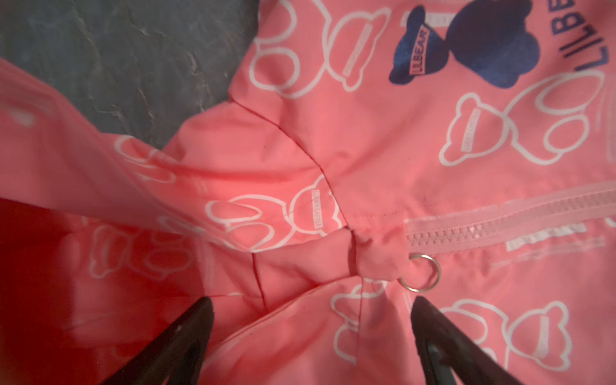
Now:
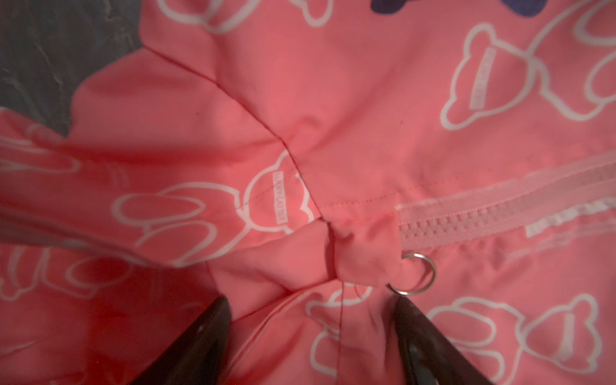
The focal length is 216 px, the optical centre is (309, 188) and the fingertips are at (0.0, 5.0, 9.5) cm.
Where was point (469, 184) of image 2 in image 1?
[460, 207]
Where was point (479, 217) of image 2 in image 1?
[468, 232]
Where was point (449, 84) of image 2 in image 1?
[445, 133]
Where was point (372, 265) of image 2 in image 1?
[387, 263]
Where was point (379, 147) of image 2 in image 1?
[392, 175]
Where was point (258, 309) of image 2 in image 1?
[291, 298]
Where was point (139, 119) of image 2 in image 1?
[219, 150]
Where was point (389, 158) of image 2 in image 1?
[400, 184]
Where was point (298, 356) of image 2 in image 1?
[322, 342]
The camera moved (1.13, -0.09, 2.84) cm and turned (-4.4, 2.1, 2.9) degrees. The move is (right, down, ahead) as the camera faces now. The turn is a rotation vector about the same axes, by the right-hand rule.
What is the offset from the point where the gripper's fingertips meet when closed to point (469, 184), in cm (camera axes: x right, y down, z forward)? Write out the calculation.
Same point in image 1: (460, 207)
Lens distortion: small
Without the rotation = (460, 207) rotated by (4.4, -2.1, -2.9) degrees = (448, 183)
Disparity in x = 448 - 469 = -21 px
Pixels from centre = 448 - 309 = 139 px
Depth = (focal length × move right - pixels from centre × move ahead) / disparity = (216 × 1.13 - 139 × 2.84) / (-21) = (244.08 - 394.76) / (-21) = -150.68 / (-21) = 7.2 cm
Right of the camera = (x - centre x) × depth / focal length = (469 - 309) × 7.2 / 216 = 5.3 cm
Down from the camera = (y - centre y) × depth / focal length = (184 - 188) × 7.2 / 216 = -0.1 cm
Offset = (right, down, depth) - fingertips = (5.3, -0.1, 7.2) - (0.0, 5.0, 9.5) = (5.3, -5.1, -2.3) cm
Between the fingers? no
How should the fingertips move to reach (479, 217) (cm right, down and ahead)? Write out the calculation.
Same point in image 1: (468, 232)
Lens distortion: small
Without the rotation = (468, 232) rotated by (4.4, -2.1, -2.9) degrees = (456, 206)
Disparity in x = 456 - 479 = -23 px
Pixels from centre = 456 - 309 = 147 px
Depth = (focal length × move right - pixels from centre × move ahead) / disparity = (216 × 1.13 - 147 × 2.84) / (-23) = (244.08 - 417.48) / (-23) = -173.4 / (-23) = 7.5 cm
Right of the camera = (x - centre x) × depth / focal length = (479 - 309) × 7.5 / 216 = 5.9 cm
Down from the camera = (y - centre y) × depth / focal length = (217 - 188) × 7.5 / 216 = 1.0 cm
Offset = (right, down, depth) - fingertips = (5.9, 1.0, 7.5) - (0.0, 5.0, 9.5) = (5.9, -4.0, -2.0) cm
Between the fingers? no
